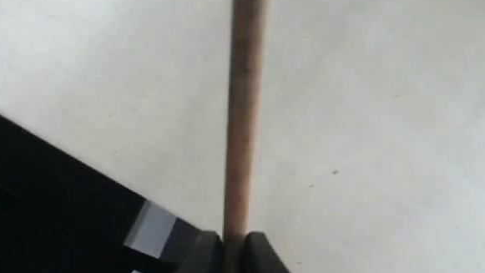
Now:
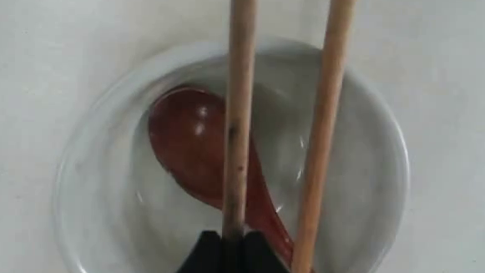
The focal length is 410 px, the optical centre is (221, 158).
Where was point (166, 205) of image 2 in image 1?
out of view
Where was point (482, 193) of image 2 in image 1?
out of view
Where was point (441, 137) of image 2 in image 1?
out of view
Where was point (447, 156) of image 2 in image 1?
out of view
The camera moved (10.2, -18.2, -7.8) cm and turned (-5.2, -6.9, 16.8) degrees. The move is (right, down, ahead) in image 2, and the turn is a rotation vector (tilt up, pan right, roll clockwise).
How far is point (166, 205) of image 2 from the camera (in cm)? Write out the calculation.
In image 1: out of view, so can't triangulate
Depth by eye ~ 19.9 cm
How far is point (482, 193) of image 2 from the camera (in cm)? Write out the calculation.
In image 1: out of view, so can't triangulate
Depth by eye ~ 22.9 cm
